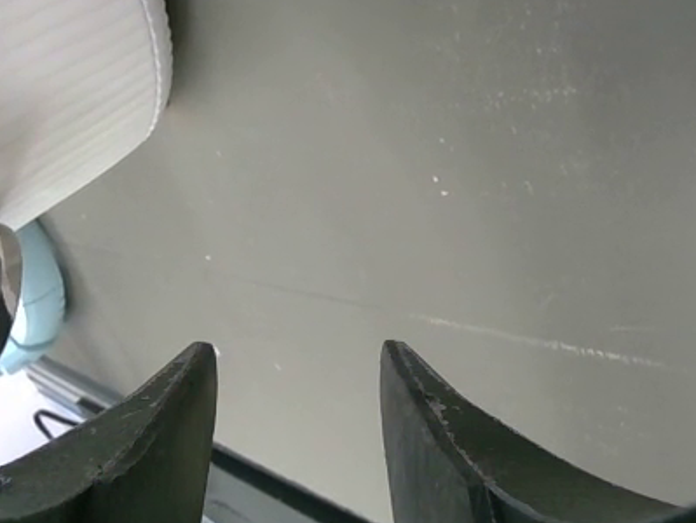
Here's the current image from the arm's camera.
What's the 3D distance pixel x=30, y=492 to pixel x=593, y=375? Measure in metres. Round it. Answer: roughly 0.19 m
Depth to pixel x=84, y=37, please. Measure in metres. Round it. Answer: roughly 0.20 m
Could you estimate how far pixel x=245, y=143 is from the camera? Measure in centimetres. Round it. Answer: roughly 27 cm
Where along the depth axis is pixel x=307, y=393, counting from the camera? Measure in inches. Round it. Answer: roughly 14 in
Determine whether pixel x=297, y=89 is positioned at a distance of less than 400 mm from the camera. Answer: yep
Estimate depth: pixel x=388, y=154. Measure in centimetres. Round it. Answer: roughly 22 cm
